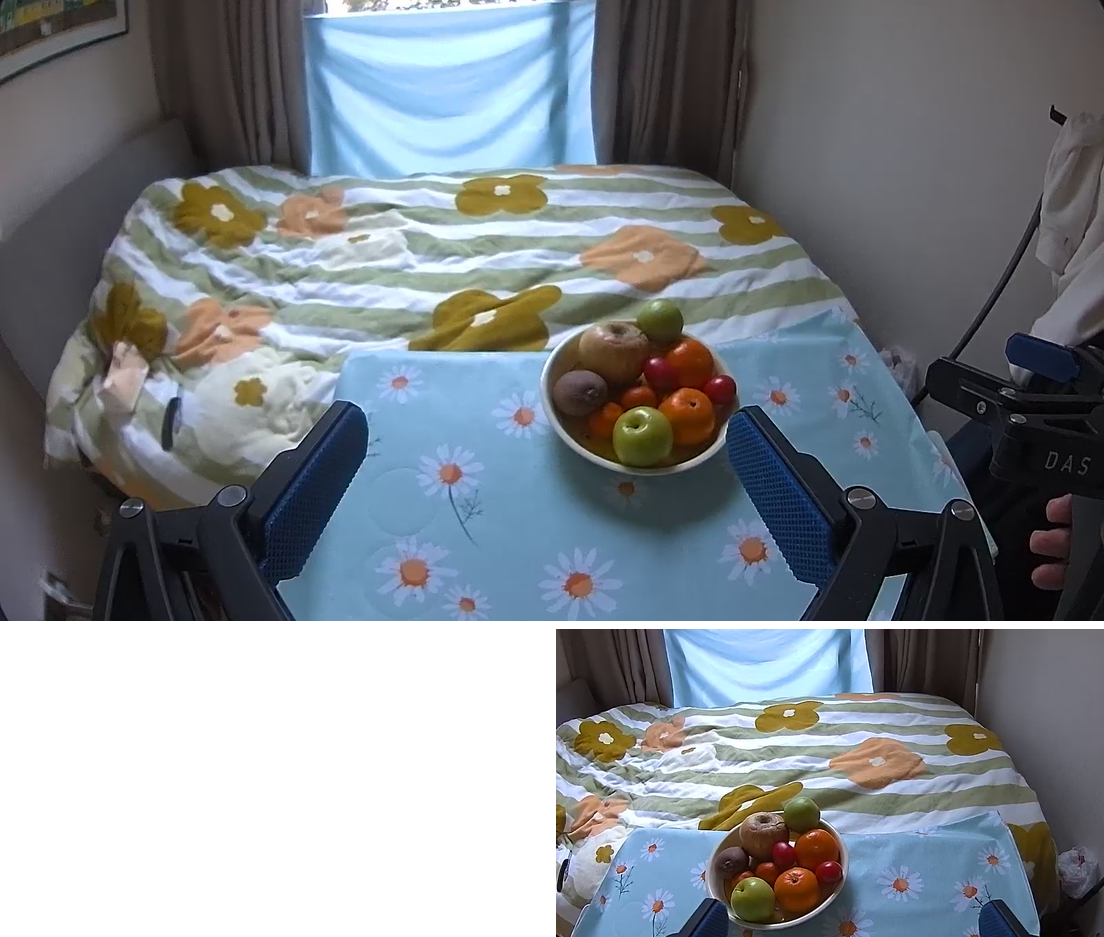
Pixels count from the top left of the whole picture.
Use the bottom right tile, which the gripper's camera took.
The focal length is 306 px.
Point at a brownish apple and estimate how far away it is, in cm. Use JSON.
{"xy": [765, 834], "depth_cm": 39.7}
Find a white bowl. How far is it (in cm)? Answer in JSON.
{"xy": [832, 898], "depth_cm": 36.0}
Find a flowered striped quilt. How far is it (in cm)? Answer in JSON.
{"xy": [776, 755], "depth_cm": 99.2}
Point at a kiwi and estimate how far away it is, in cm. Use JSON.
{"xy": [731, 862], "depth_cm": 37.7}
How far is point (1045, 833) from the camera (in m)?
0.656
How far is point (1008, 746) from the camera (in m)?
1.161
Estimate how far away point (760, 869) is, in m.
0.386
